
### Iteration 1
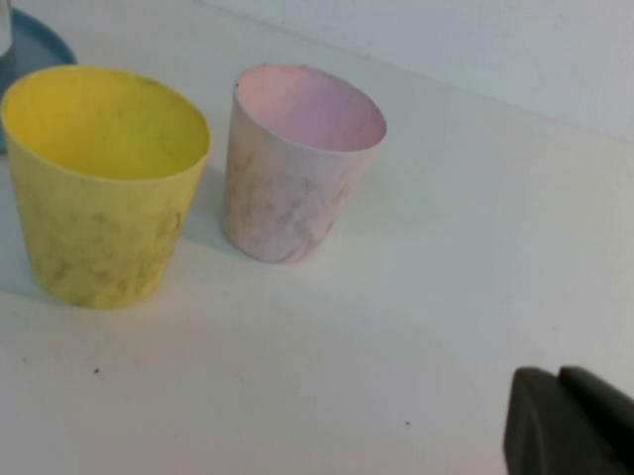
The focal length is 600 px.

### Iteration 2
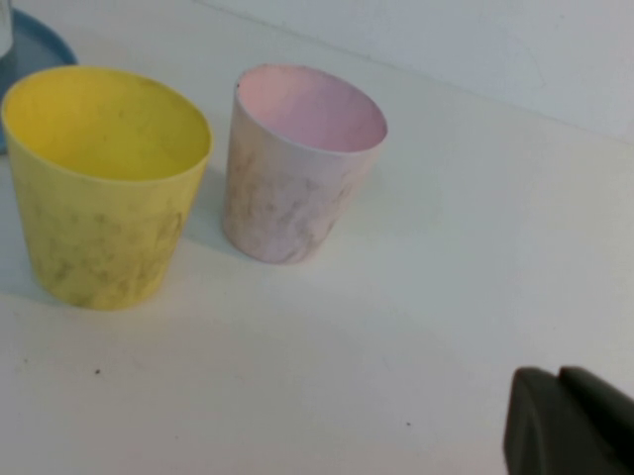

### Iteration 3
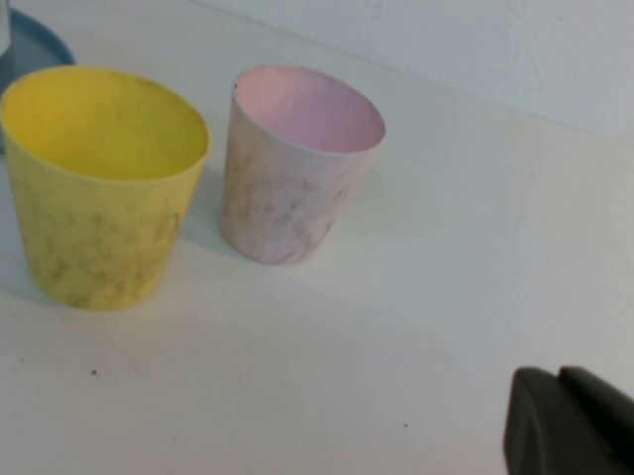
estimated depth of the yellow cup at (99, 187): 24.2 centimetres
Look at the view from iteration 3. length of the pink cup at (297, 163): 12.1 centimetres
